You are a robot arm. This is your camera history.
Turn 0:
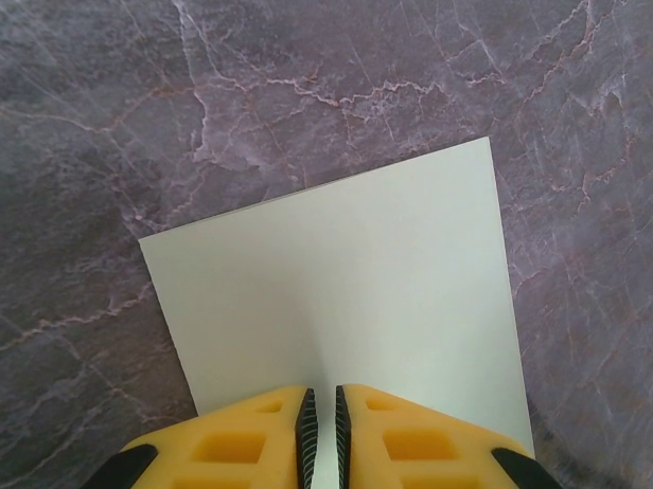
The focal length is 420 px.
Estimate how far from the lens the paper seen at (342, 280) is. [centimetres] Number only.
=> 10
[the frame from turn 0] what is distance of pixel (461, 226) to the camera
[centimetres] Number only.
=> 12
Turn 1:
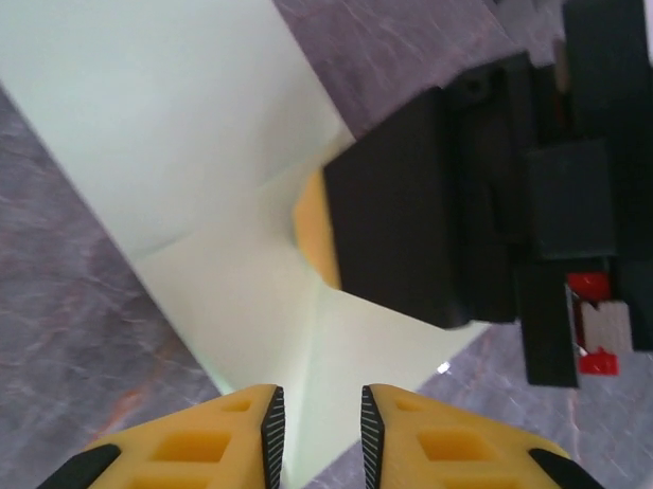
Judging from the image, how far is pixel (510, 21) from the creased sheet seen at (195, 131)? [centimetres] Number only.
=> 17
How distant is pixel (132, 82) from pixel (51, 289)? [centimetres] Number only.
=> 7
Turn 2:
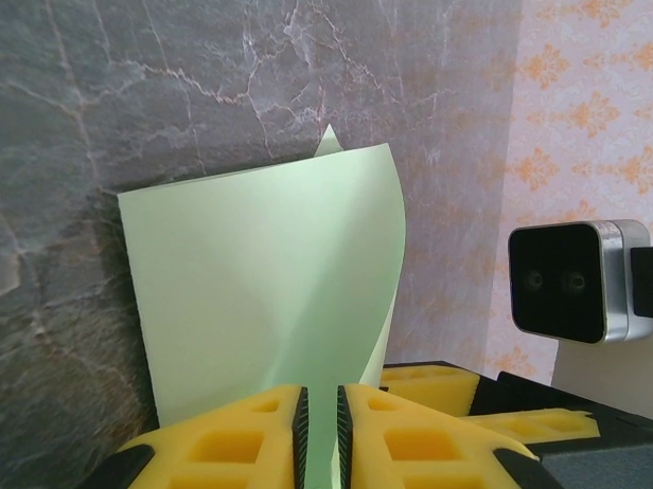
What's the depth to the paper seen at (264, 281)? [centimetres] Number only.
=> 10
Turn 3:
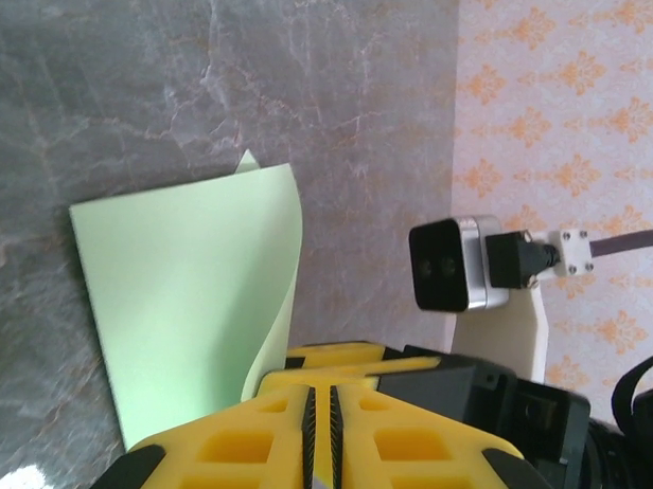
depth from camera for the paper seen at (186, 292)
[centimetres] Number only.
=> 13
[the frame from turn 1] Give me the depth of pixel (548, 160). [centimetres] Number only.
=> 7
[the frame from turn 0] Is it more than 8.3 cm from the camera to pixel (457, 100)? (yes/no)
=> yes
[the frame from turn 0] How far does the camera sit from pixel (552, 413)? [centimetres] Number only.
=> 15
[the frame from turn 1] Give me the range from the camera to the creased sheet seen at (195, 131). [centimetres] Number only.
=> 14
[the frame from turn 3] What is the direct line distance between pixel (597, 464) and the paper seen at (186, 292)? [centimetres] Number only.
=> 17
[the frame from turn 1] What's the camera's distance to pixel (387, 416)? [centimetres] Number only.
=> 7
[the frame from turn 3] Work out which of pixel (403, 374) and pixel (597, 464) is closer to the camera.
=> pixel (403, 374)
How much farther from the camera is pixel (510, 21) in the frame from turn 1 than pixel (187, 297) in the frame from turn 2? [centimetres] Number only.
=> 13
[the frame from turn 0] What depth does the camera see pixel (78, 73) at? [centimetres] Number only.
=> 7
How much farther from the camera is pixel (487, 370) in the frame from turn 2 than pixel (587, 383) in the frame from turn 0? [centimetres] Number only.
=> 47
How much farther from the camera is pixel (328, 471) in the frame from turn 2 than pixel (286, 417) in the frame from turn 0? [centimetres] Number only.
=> 2
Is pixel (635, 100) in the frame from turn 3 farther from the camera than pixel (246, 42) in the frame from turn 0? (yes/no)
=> yes
